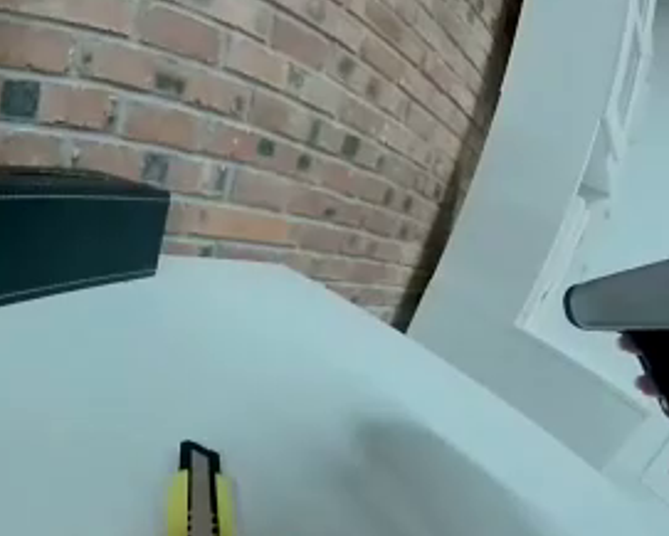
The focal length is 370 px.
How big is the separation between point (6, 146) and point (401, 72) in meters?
0.680

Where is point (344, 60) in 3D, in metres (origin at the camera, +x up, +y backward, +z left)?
(0.344, -0.630, -0.030)

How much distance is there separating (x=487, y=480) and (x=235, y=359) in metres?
0.206

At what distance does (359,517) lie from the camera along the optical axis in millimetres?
166

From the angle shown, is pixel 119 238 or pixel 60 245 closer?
pixel 60 245

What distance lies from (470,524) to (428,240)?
2.974 ft

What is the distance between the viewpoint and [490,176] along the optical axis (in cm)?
93.3

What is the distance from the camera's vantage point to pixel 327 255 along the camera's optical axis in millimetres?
768

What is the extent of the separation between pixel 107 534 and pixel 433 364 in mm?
382

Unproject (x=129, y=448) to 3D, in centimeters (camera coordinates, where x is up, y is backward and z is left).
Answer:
(-8.6, -14.6, 9.6)

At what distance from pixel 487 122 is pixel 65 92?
1.032 m

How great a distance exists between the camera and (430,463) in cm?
23.8

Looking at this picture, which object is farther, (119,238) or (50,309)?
(119,238)

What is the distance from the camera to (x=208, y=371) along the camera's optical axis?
9.48 inches

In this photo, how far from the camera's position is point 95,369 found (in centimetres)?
19.2

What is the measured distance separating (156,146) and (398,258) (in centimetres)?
66.3

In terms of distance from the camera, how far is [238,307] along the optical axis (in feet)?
1.241

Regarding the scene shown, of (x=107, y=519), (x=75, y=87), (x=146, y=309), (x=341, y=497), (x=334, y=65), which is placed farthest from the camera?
(x=334, y=65)

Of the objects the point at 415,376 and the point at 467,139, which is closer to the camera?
the point at 415,376

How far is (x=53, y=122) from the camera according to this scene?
0.337 m

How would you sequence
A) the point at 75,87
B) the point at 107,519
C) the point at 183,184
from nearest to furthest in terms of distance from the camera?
the point at 107,519
the point at 75,87
the point at 183,184

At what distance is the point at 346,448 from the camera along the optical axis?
0.218 m

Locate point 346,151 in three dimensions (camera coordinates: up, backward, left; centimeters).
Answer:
(21.0, -70.7, -2.7)
